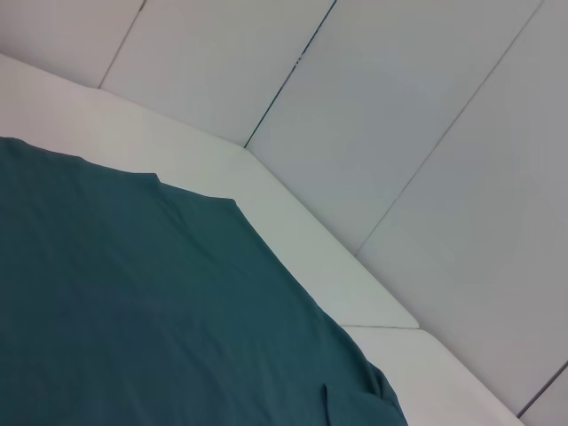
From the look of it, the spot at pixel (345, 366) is 618 mm from the camera.
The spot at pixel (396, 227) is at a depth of 1014 mm.
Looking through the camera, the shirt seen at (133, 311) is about 476 mm away.
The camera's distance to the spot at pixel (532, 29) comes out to 910 mm.
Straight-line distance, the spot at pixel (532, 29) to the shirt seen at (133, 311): 805 mm.
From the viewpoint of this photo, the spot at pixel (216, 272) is 634 mm away.
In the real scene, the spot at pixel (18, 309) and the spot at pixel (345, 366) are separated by 361 mm, point to point.
